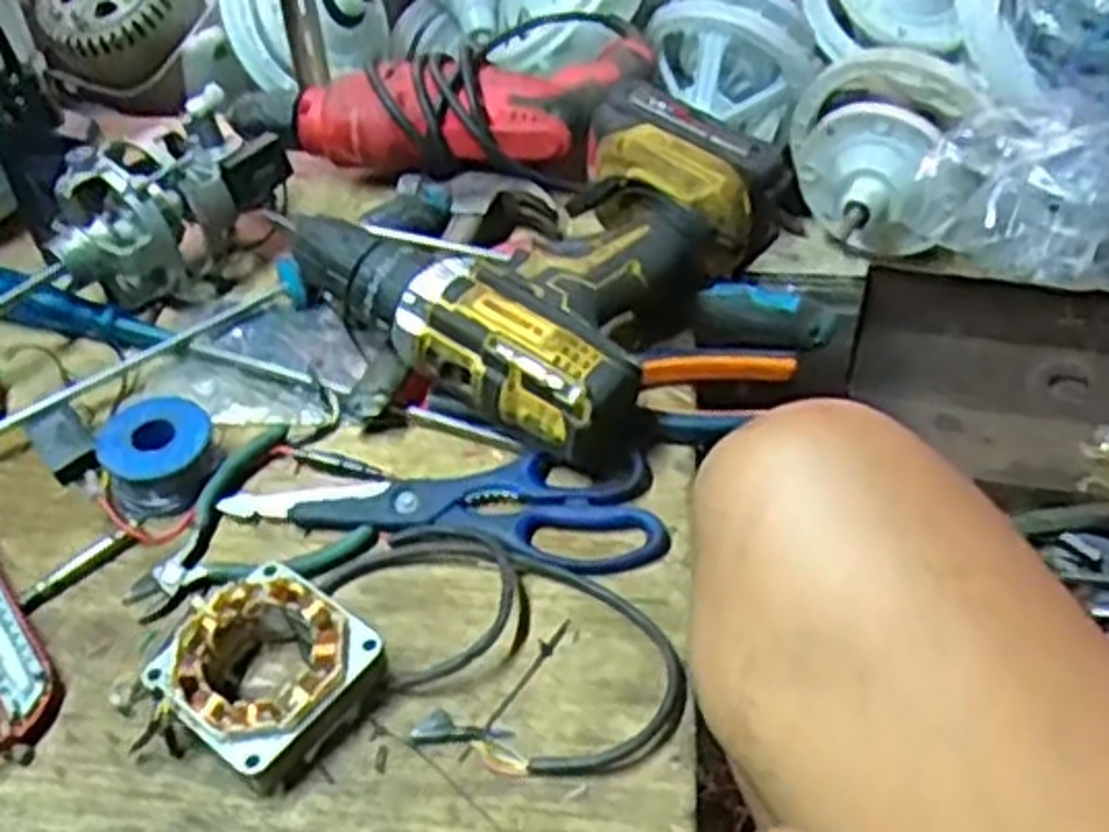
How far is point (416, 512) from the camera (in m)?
0.56
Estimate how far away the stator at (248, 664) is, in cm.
48.7
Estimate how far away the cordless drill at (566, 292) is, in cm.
63.3
